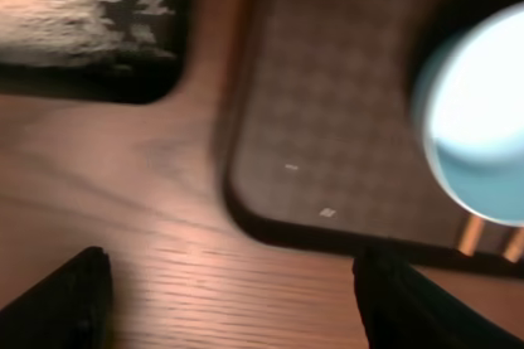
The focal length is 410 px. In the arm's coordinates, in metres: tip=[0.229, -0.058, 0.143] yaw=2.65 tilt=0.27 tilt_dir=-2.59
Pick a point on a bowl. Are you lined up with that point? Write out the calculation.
Bowl: at (522, 102)
Spot straight below the gripper: (192, 121)
Offset right in the picture ≈ 0.211 m
Offset up in the picture ≈ 0.010 m
Picture right, in the arm's axes = (cos(yaw), sin(yaw)) = (cos(2.65), sin(2.65)) = (-0.882, 0.472)
Picture up, in the arm's axes = (-sin(yaw), cos(yaw)) = (-0.472, -0.882)
Move = offset right × picture right + offset up × picture up = 0.211 × (-0.882, 0.472) + 0.010 × (-0.472, -0.882) = (-0.191, 0.091) m
Goal = tip + move = (0.229, -0.058) + (-0.191, 0.091) = (0.038, 0.033) m
Distance to move = √((-0.191)² + 0.091²) = 0.212 m
Lined up (within 0.02 m)? 0.212 ≥ 0.02, so no
